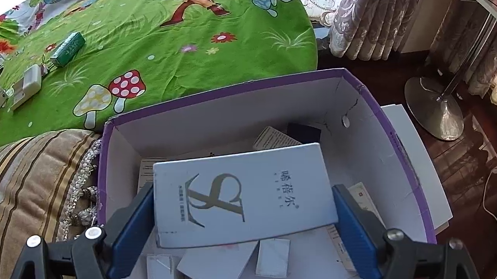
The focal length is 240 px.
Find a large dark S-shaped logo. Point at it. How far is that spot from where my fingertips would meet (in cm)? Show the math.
Where the fingertips would meet: pixel (247, 184), depth ≈ 12.9 cm
Large dark S-shaped logo: pixel (210, 200), depth ≈ 9.9 cm
Ahead = object depth - fingertip depth = 9.9 - 12.9 = -3.0 cm
Right of the fingertips ≈ -1.6 cm
Down from the fingertips ≈ -0.1 cm
Distance = √(ahead² + right² + down²) = √((-3.0)² + (-1.6)² + (-0.1)²) = 3.4 cm
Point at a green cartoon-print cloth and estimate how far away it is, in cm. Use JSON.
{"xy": [193, 17], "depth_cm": 37.2}
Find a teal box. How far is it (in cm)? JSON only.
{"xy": [67, 50], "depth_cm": 31.7}
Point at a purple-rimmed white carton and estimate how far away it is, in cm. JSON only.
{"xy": [223, 121], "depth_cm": 29.7}
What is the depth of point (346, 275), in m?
0.229
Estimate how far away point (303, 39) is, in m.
0.315
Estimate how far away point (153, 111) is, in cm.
25.3
